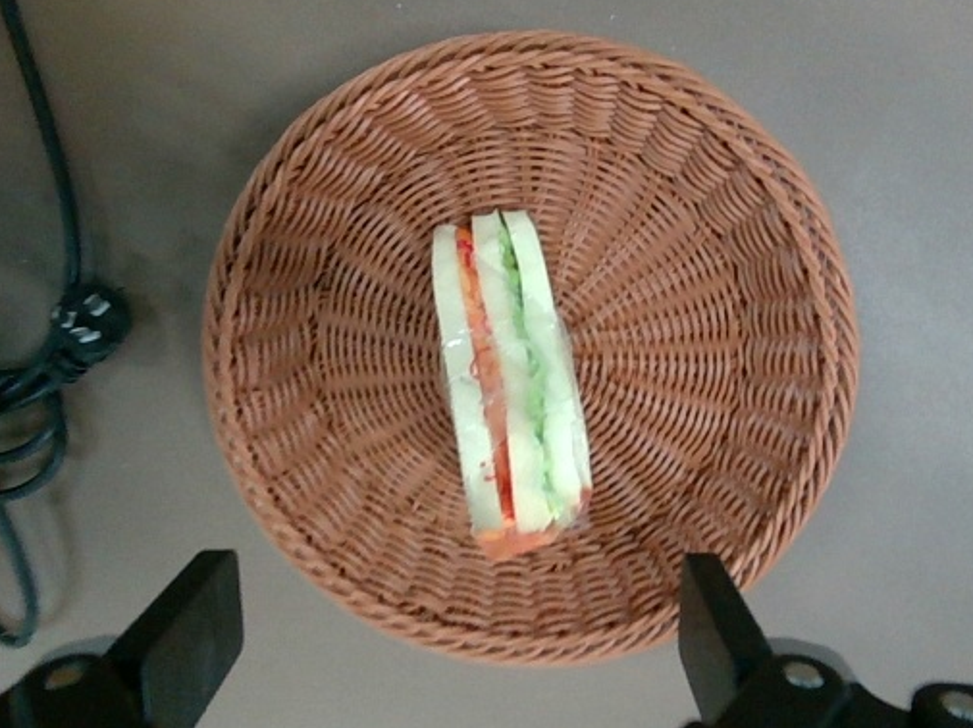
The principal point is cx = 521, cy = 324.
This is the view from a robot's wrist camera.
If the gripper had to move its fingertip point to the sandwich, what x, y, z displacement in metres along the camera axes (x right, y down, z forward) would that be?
(0.009, -0.023, 0.125)
